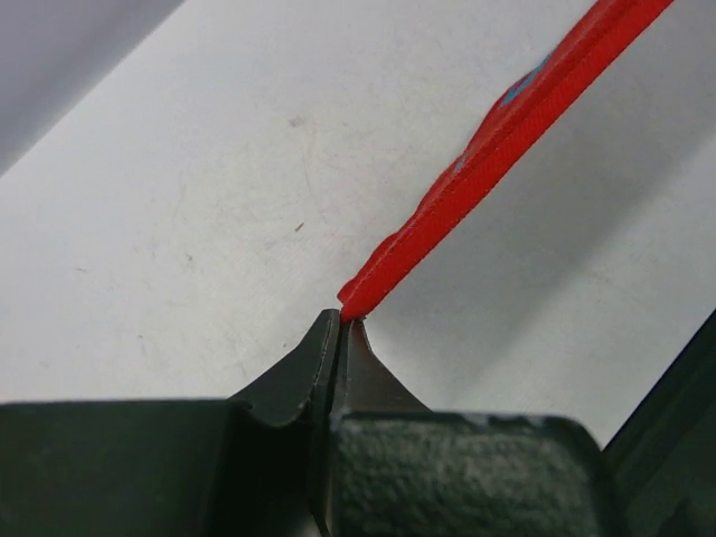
How far from the camera would you say the spot at pixel x=83, y=330 is (metres)? Tell me briefly.

0.472m, roughly.

Guess how far the spot at pixel x=559, y=128 is from the lens. [metres] Tell me briefly.

Looks like 0.447m.

Tell me how far into the scene the spot at pixel x=105, y=59 sits, measured from the camera. [metres] Tell me briefly.

Its depth is about 0.577m.

From where this photo was taken, how far away is the spot at pixel x=247, y=75 (metres)? Tell me briefly.

It's 0.531m away.

What's the z-distance of the spot at pixel x=437, y=40 from the camera (metres)? Tell me briefly.

About 0.500m.

